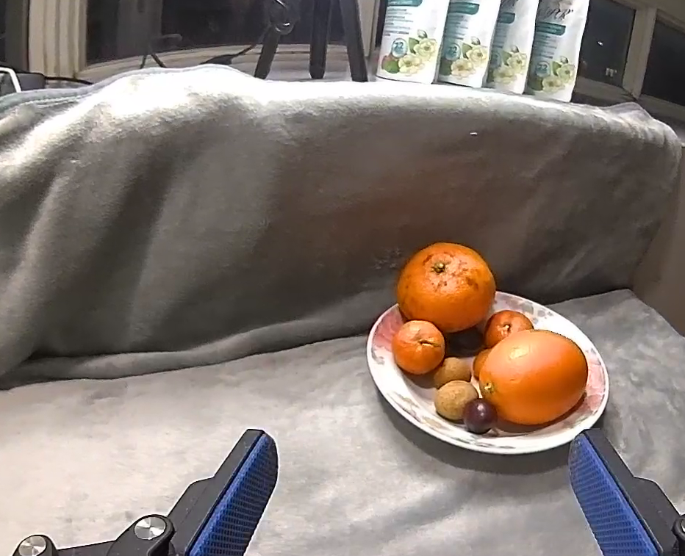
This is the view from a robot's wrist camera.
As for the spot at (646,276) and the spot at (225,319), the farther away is the spot at (646,276).
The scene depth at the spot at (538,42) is 0.484 meters.
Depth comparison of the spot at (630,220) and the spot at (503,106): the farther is the spot at (630,220).
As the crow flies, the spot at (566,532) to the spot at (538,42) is 0.545 meters.
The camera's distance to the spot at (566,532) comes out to 0.206 meters.
